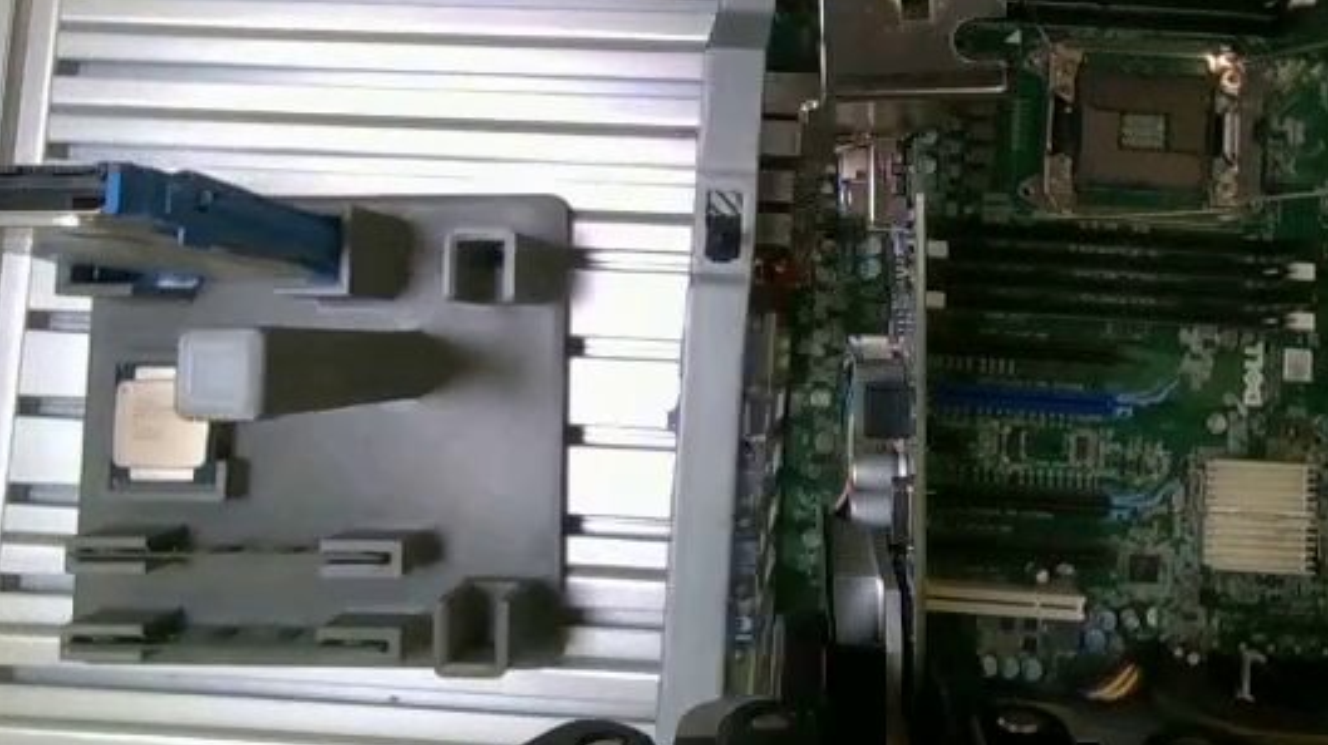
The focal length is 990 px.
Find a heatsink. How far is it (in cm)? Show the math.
Location: (1261, 505)
Edge pixels: (1203, 517), (1316, 517)
Size in pixels = 1316 - 1203 = 113 px
Real size ≈ 4.5 cm
Depth = focal length × real size / size in pixels = 990 × 4.5 / 113 = 39.4 cm
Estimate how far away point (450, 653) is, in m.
0.39
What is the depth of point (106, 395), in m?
0.44
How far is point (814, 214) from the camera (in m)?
0.42
